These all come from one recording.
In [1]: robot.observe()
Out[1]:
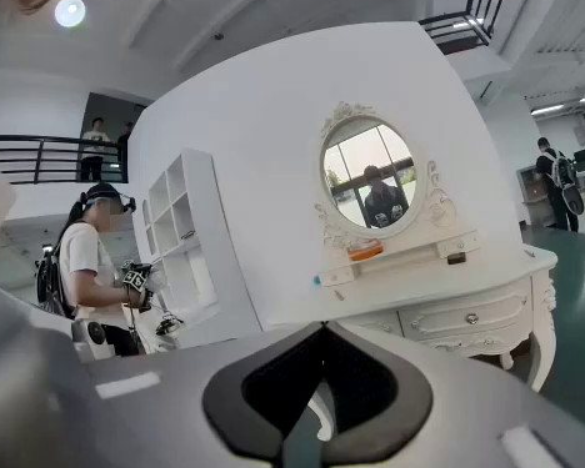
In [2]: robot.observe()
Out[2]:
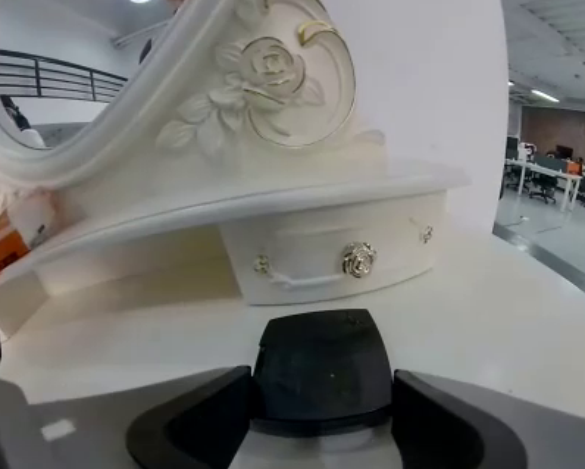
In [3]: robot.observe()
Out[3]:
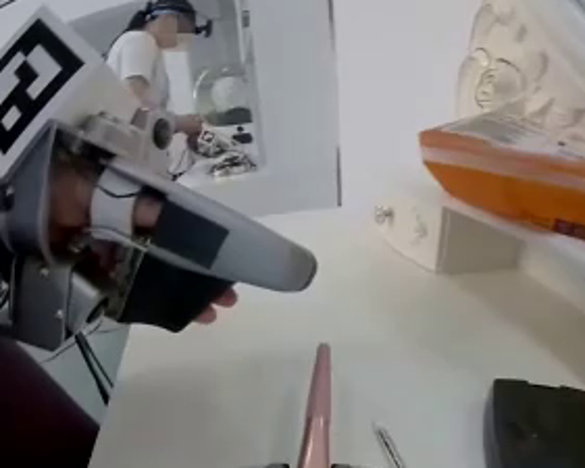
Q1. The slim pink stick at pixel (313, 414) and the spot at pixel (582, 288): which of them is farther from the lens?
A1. the spot at pixel (582, 288)

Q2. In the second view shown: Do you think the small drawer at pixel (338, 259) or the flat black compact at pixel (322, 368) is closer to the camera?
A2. the flat black compact

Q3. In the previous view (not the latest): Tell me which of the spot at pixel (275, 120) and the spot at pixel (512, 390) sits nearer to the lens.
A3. the spot at pixel (512, 390)

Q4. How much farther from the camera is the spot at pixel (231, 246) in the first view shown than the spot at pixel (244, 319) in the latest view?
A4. 1.14 meters

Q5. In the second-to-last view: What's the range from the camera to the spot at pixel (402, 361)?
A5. 0.10 meters

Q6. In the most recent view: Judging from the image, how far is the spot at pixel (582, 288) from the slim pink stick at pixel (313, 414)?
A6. 0.27 meters

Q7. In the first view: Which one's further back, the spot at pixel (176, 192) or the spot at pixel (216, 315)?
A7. the spot at pixel (176, 192)

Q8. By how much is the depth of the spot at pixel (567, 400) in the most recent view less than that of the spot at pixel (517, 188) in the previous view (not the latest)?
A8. 2.93 meters

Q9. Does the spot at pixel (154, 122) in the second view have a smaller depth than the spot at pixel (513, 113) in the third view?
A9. yep

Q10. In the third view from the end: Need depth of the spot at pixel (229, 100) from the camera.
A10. 1.32 meters

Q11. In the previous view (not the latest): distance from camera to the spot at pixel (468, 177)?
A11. 0.13 meters

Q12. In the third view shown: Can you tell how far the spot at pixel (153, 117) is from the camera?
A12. 0.18 meters

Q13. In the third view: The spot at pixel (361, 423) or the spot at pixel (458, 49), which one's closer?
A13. the spot at pixel (361, 423)

